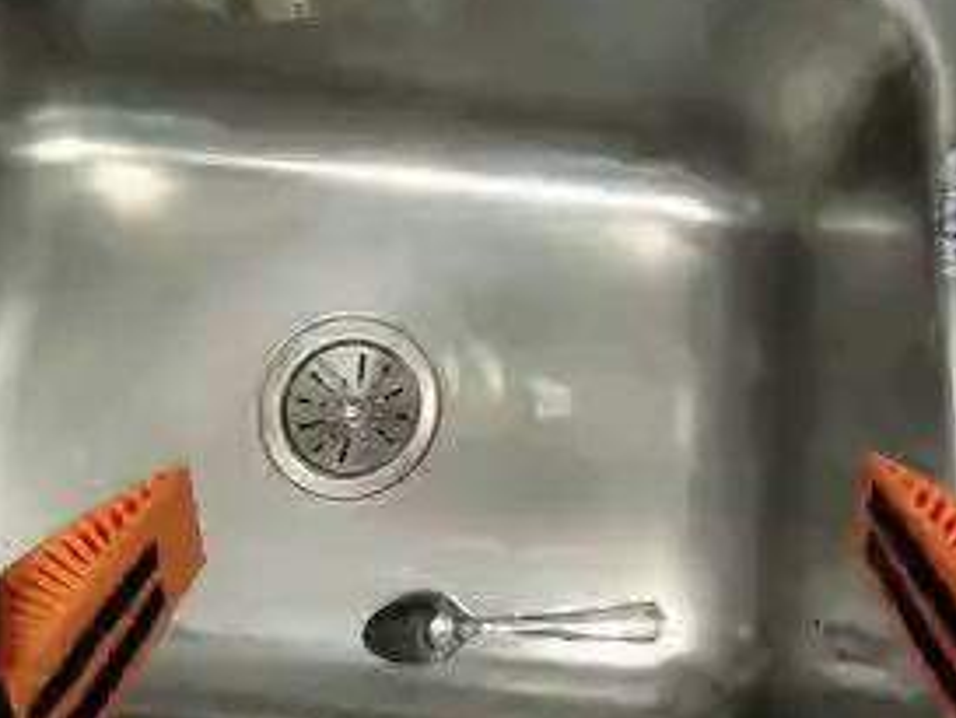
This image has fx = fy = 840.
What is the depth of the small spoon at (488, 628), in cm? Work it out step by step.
True size ≈ 16.9 cm
Opposite edges: (365, 628), (660, 628)
Size in the image = 660 − 365 = 295 px
Depth = focal length × true size / size in the image = 840 × 16.9 / 295 = 48.1 cm
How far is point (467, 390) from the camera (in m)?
0.522
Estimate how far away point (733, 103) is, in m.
0.474
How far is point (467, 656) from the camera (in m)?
0.475
